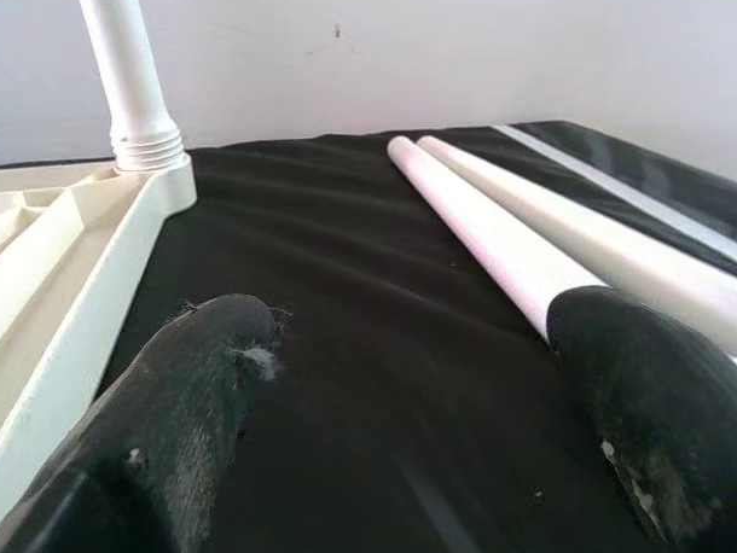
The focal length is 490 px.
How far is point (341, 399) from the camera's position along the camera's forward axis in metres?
0.204

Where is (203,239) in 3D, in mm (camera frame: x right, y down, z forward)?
(-114, -26, 337)

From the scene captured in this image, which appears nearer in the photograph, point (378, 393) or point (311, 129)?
point (378, 393)

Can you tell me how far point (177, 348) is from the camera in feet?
0.239

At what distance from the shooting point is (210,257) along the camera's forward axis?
316mm

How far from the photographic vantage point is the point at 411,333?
0.236 meters

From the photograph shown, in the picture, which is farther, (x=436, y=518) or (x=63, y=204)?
(x=63, y=204)

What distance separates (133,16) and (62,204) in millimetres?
137

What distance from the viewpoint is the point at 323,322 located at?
0.249 meters

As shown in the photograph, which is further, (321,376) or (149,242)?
(149,242)

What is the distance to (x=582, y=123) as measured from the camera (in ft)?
1.934

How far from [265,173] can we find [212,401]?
388 mm

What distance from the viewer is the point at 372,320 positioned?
24.6 centimetres

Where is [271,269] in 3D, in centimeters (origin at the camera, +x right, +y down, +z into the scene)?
(-5.9, -0.4, 29.8)

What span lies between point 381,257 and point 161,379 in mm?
236

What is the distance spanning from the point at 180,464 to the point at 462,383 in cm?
16.1

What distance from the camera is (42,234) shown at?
0.271 metres

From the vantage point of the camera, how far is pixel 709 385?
63 millimetres

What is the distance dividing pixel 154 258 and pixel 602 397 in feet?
0.954

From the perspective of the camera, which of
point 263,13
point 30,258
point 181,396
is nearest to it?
point 181,396

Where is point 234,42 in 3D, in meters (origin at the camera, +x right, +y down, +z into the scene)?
(-0.133, -0.232, 0.479)

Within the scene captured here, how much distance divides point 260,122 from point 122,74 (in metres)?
0.203

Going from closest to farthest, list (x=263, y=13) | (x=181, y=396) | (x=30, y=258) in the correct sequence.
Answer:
1. (x=181, y=396)
2. (x=30, y=258)
3. (x=263, y=13)
